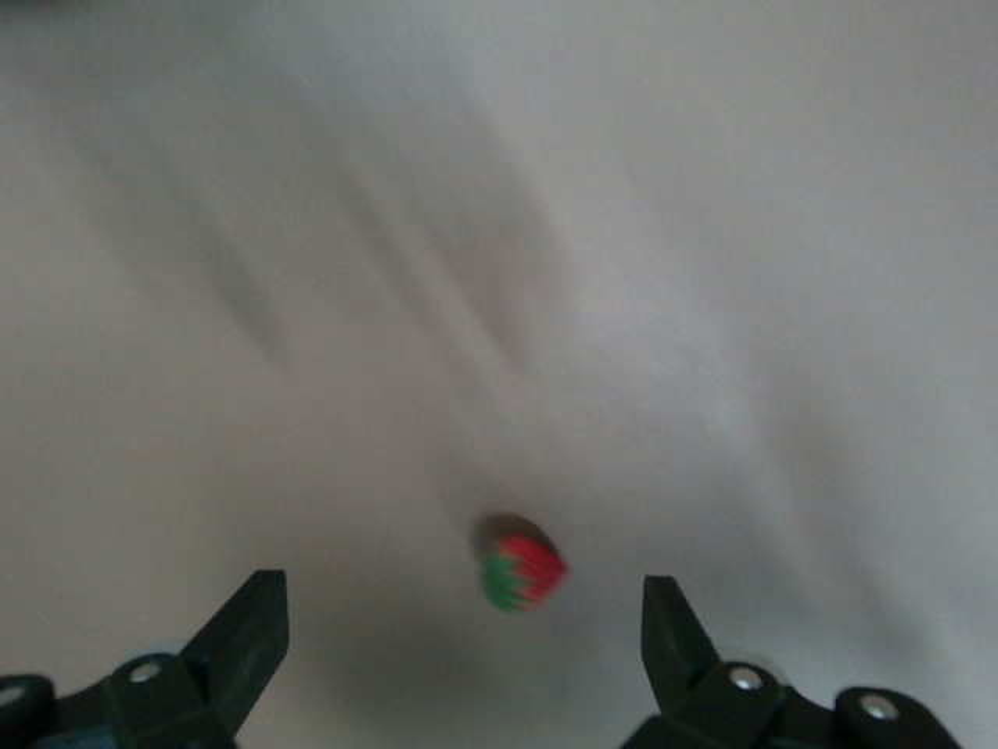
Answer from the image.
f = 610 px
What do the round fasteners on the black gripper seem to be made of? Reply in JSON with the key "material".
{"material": "metal"}
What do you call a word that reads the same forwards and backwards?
A palindrome
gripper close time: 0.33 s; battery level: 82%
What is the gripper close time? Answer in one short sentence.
The gripper close time is 0.33 s.
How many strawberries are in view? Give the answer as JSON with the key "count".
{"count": 1}
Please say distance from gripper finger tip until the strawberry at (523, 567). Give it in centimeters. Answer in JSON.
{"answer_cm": 9.9}
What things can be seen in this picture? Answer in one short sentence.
A small red and green strawberry and two black gripper fingers are seen against a pale grey surface.
